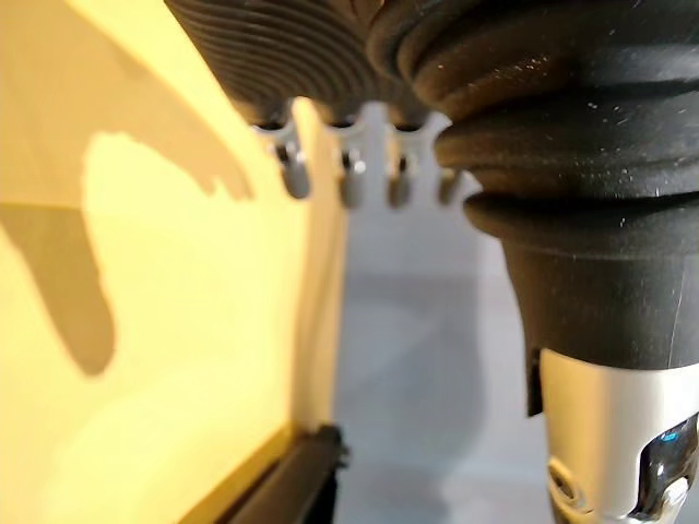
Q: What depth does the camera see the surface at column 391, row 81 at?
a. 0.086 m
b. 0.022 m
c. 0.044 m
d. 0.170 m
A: a
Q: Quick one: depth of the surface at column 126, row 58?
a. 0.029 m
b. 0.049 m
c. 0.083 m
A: c
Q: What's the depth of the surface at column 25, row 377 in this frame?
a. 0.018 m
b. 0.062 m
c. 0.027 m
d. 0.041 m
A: b
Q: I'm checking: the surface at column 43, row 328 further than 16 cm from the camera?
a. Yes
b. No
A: b
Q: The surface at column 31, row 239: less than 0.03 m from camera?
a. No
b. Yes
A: a
